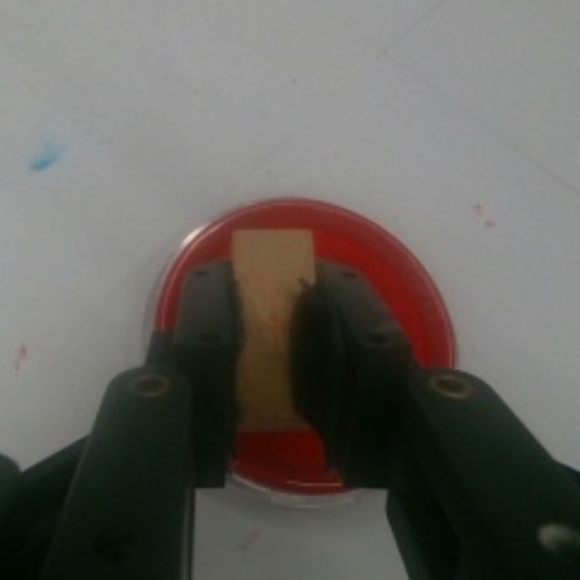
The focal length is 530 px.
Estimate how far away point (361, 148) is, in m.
0.174
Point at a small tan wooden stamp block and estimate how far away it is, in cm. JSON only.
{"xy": [271, 283], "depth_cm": 9.9}
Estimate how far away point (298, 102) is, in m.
0.178
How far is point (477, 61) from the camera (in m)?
0.195
